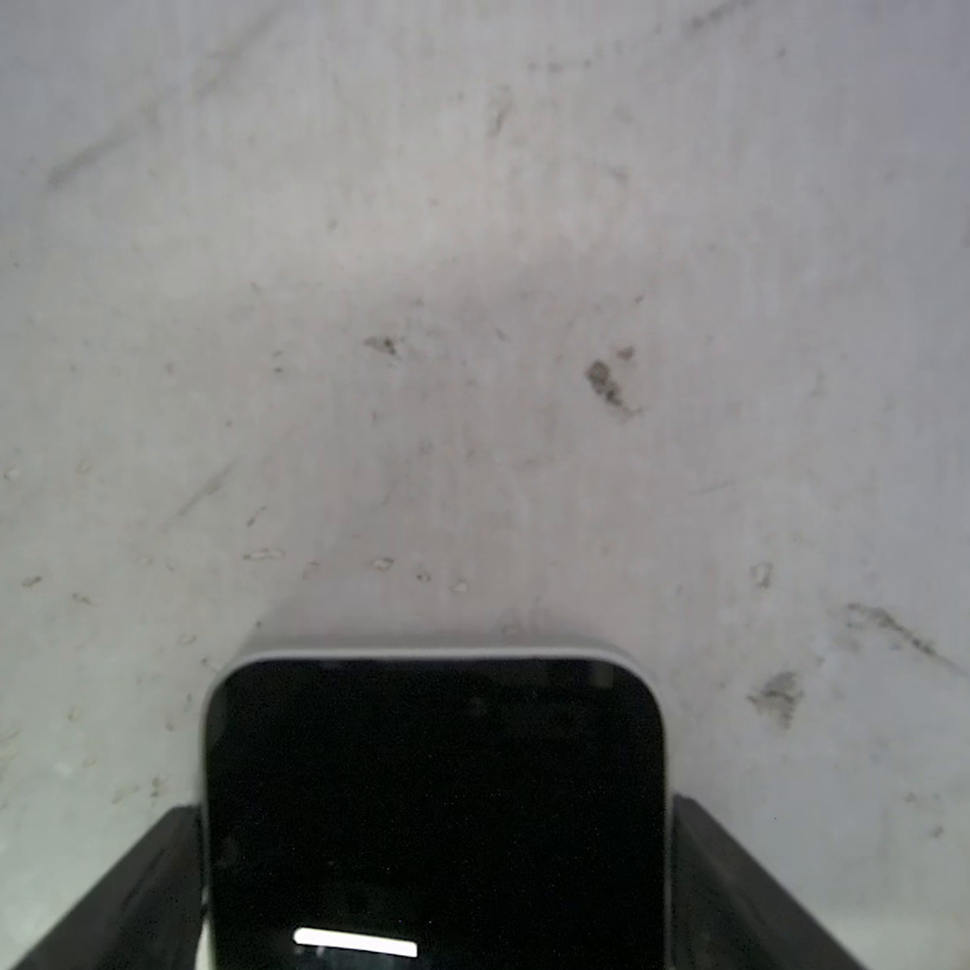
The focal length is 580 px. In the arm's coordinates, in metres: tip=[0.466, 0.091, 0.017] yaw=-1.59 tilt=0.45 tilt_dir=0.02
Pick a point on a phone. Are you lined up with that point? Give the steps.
Phone: pixel (435, 851)
Going straight down, the gripper lands at: (428, 836)
Offset right in the image ≈ 0.001 m
Offset up in the image ≈ 0.001 m
Image right, in the arm's axes = (cos(yaw), sin(yaw)) = (cos(-1.59), sin(-1.59)) = (-0.019, -1.000)
Image up, in the arm's axes = (-sin(yaw), cos(yaw)) = (1.000, -0.019)
Move = offset right * image right + offset up * image up = 0.001 * (-0.019, -1.000) + 0.001 * (1.000, -0.019) = (0.001, -0.001) m
Goal = tip + move = (0.466, 0.091) + (0.001, -0.001) = (0.467, 0.090) m
Distance to move = sqrt(0.001^2 + (-0.001)^2) = 0.001 m
Lined up (within 0.02 m)? 0.001 < 0.02, so yes
